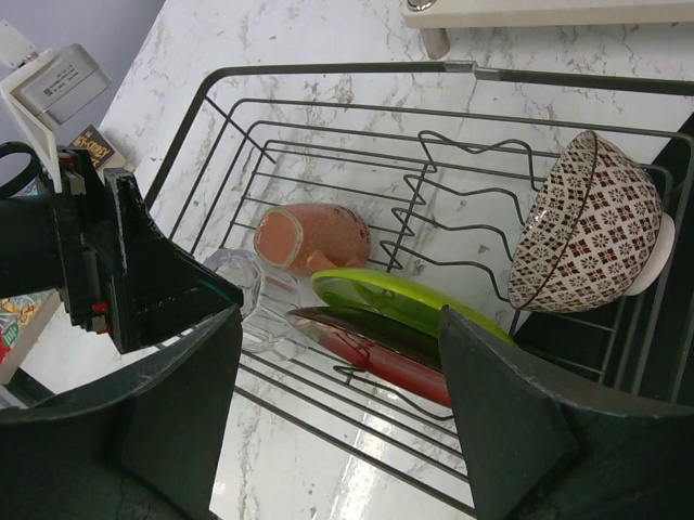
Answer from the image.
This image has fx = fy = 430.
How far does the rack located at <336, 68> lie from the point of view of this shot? The depth is 33.7 cm.
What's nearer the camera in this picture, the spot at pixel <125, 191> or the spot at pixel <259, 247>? The spot at pixel <125, 191> is nearer.
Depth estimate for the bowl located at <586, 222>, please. Estimated at 20.9 cm.
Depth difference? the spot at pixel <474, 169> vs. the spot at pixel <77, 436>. Something like 32.4 cm.
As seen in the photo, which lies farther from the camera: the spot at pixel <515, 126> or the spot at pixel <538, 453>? My answer is the spot at pixel <515, 126>.
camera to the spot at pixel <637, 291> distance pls Around 24.0 cm.
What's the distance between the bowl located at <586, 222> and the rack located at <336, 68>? About 22.5 cm.
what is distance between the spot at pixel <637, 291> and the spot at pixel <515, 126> I get 20.0 cm.
